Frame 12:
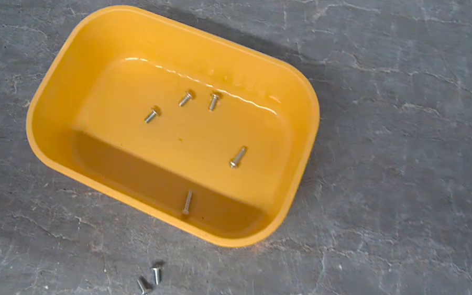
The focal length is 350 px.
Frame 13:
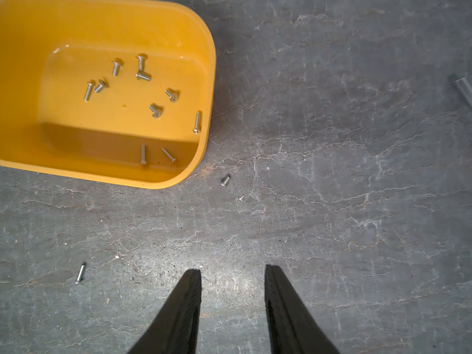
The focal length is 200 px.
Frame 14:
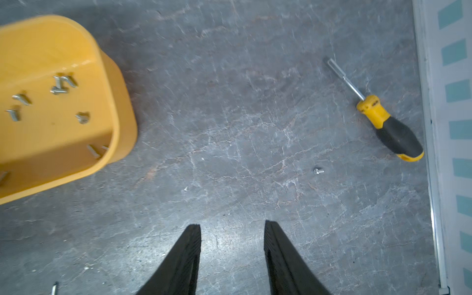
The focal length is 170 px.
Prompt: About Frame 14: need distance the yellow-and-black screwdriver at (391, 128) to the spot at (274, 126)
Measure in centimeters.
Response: 16.1 centimeters

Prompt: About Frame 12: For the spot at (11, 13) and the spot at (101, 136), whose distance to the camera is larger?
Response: the spot at (11, 13)

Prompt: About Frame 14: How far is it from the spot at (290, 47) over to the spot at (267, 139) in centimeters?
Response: 13.6 centimeters

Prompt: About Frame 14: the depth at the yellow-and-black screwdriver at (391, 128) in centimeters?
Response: 23.3 centimeters

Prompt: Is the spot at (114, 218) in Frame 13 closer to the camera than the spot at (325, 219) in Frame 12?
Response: yes

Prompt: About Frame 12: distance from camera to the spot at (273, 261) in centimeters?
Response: 33.3 centimeters

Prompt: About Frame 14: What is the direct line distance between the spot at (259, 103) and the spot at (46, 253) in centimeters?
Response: 36.8 centimeters

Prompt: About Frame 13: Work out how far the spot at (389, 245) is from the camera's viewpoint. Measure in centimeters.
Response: 24.2 centimeters

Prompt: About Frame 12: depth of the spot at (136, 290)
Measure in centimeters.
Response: 32.0 centimeters

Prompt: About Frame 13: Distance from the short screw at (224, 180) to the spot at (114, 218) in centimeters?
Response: 15.1 centimeters

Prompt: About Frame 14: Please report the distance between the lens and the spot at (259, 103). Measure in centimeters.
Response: 25.0 centimeters

